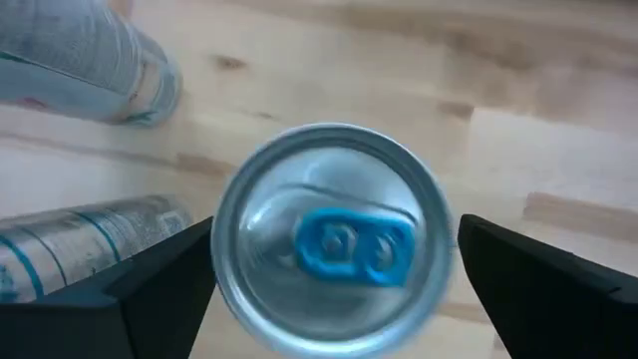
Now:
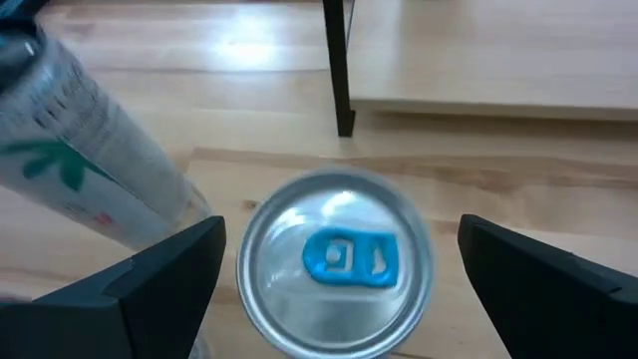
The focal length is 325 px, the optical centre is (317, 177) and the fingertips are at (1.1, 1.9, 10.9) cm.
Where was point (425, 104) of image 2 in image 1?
out of view
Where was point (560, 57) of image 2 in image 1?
out of view
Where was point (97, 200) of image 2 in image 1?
[19, 87]
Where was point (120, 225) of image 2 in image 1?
[56, 107]
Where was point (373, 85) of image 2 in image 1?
out of view
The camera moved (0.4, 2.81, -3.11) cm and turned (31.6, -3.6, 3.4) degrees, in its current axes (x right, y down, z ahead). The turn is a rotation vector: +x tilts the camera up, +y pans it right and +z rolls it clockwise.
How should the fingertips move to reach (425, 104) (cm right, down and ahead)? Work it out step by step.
Same point in image 1: out of view, so can't triangulate
Estimated depth ≈ 22.3 cm
Right of the camera = (x - centre x) · depth / focal length = (425 - 317) · 22.3 / 325 = 7.4 cm
Down from the camera = (y - centre y) · depth / focal length = (104 - 177) · 22.3 / 325 = -5.0 cm
From the fingertips = (right, down, depth) - fingertips = (7.4, -5.0, 22.3) - (1.1, 1.9, 10.9) = (6.3, -6.9, 11.4) cm
Between the fingers? no
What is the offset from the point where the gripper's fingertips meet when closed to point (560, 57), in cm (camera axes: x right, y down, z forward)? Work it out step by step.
Same point in image 1: out of view, so can't triangulate
Estimated depth ≈ 22.5 cm
Right of the camera ≈ 17.1 cm
Down from the camera ≈ -8.5 cm
From the fingertips = (right, down, depth) - fingertips = (17.1, -8.5, 22.5) - (1.1, 1.9, 10.9) = (16.0, -10.4, 11.6) cm
Between the fingers? no
